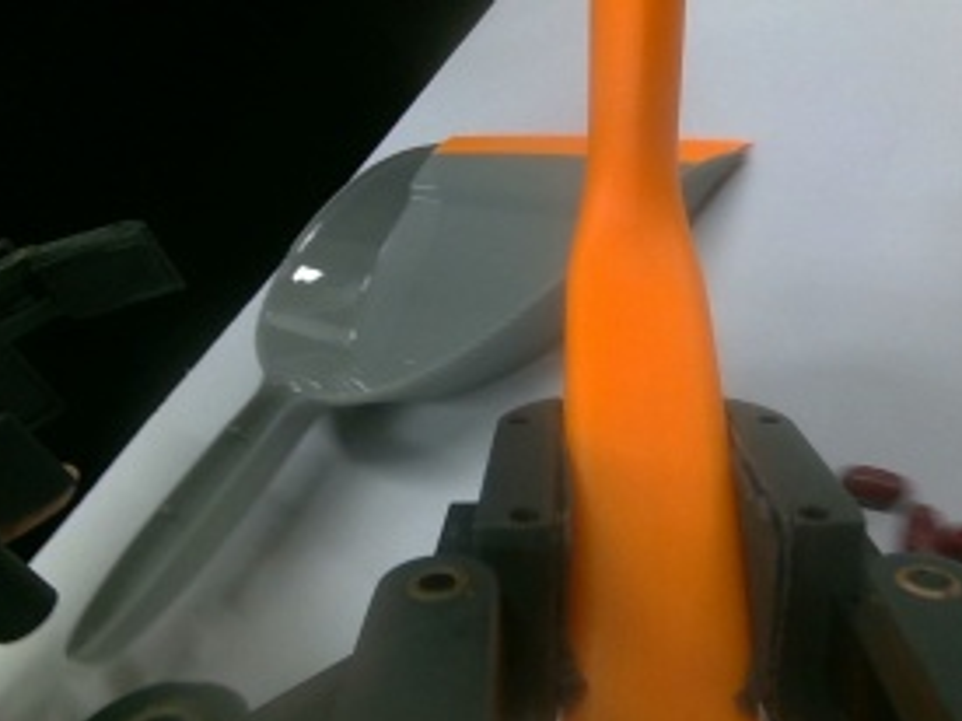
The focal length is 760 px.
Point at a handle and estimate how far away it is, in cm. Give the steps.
Location: (169, 551)
Edge pixels: (83, 661), (295, 395)
Apparent span = √((295 - 83)² + (661 - 395)²) = 340 px
Actual span ≈ 10.1 cm
Depth = focal length × actual span / apparent span = 760 × 10.1 / 340 = 22.6 cm
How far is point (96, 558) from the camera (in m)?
0.343
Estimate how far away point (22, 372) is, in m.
0.235
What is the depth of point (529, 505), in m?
0.076
